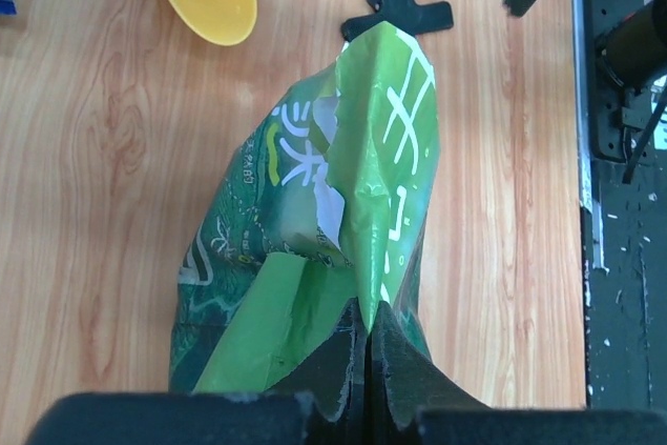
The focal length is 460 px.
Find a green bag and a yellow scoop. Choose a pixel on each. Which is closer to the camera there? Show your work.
Green bag: at (307, 242), depth ≈ 15.1 cm
Yellow scoop: at (224, 32), depth ≈ 27.5 cm
Compare the depths: 15.1 < 27.5
Closer to the camera: green bag
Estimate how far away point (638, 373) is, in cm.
39.1
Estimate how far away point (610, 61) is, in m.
0.420
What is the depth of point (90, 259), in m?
0.274
